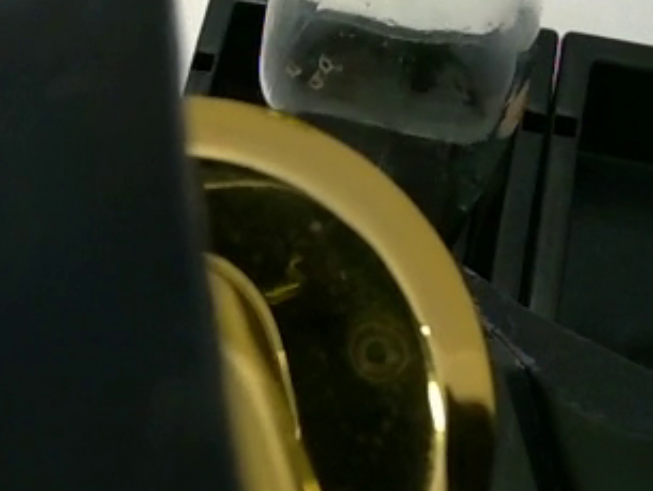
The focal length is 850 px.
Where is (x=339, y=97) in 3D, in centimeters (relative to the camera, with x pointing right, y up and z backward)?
(0.2, 2.8, -16.1)

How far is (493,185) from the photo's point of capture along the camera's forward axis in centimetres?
28.0

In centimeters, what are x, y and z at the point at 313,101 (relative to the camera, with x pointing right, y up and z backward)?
(-0.3, 2.8, -16.3)

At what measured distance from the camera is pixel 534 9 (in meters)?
0.164

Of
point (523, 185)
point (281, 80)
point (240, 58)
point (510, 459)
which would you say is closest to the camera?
point (510, 459)

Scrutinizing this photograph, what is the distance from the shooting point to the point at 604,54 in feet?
0.927

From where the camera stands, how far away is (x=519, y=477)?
0.289 ft

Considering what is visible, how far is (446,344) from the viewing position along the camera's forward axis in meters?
0.101

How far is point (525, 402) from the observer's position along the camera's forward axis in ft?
0.281

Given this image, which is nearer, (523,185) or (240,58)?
(523,185)

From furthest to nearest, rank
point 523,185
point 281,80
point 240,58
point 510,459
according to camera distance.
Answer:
point 240,58
point 523,185
point 281,80
point 510,459

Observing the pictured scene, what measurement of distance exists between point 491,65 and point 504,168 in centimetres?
12.2

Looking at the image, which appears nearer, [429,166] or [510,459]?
[510,459]

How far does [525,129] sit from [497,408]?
0.202 metres

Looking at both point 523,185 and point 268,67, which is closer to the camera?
point 268,67

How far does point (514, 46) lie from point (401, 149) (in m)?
0.030

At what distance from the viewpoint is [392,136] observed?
169 millimetres

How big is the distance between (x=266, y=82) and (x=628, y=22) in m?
0.255

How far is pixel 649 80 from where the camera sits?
0.287 m

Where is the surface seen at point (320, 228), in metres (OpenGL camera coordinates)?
(-0.001, 0.002, -0.100)

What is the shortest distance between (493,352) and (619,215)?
271 millimetres

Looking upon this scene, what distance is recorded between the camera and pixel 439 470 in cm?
9.8
